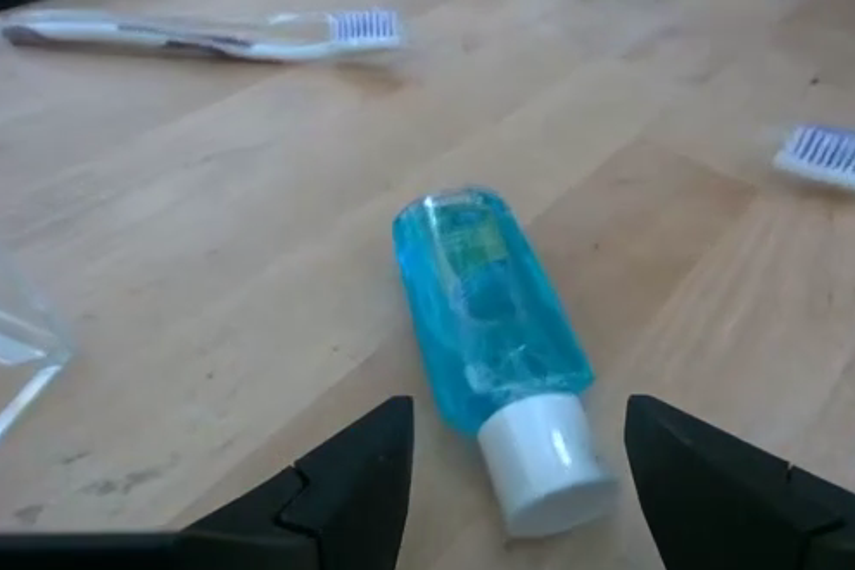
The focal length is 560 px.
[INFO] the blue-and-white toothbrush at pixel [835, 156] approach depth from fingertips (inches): 3.5
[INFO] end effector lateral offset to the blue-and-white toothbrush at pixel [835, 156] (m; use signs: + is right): 0.109
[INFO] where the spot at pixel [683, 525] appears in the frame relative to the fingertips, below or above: below
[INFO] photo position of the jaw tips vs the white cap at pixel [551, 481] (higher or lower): higher
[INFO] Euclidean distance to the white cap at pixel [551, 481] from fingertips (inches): 0.6
